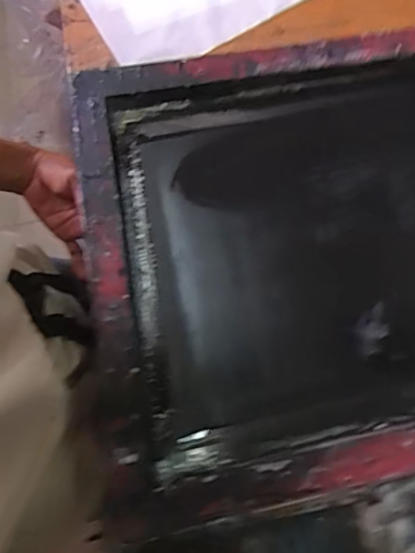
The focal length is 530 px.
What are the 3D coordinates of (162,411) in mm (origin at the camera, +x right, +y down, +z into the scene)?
(-40, 124, 529)

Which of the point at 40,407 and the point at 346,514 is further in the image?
the point at 346,514

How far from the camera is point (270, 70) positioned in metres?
0.583

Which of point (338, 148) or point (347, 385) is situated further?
point (338, 148)

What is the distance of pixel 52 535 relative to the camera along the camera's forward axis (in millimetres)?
545

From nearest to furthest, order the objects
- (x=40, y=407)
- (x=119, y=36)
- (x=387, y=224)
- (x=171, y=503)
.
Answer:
1. (x=40, y=407)
2. (x=171, y=503)
3. (x=387, y=224)
4. (x=119, y=36)

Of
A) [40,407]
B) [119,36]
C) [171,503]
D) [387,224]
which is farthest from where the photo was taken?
[119,36]

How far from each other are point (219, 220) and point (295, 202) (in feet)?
0.283

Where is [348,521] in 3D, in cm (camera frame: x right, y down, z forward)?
(14.4, 24.1, 55.5)

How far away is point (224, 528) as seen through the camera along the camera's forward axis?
1.865ft

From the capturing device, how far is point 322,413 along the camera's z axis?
0.525m

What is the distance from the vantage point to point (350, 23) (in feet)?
2.145

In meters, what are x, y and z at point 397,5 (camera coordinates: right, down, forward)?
(0.254, -0.363, 0.651)

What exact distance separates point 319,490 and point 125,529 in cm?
17.2

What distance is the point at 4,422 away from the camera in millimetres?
343

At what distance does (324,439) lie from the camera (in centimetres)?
51.8

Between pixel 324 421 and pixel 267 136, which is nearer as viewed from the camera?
pixel 324 421

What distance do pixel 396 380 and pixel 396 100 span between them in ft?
1.036

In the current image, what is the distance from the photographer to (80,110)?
57.3cm

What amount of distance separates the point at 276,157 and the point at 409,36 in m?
0.219

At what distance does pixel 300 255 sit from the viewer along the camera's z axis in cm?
56.1

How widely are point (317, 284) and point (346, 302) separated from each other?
3.4cm

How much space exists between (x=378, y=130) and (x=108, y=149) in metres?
0.306
